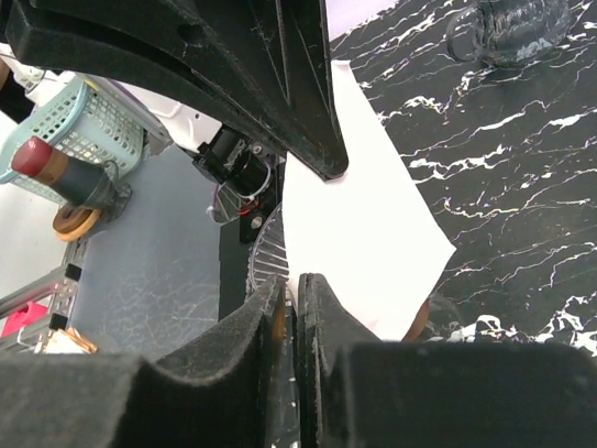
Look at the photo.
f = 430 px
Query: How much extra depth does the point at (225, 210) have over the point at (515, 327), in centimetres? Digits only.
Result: 32.5
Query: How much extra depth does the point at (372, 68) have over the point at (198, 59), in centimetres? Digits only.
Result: 52.4
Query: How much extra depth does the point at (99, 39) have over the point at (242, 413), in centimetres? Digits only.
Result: 7.2
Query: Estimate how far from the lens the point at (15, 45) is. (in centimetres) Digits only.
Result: 13.5
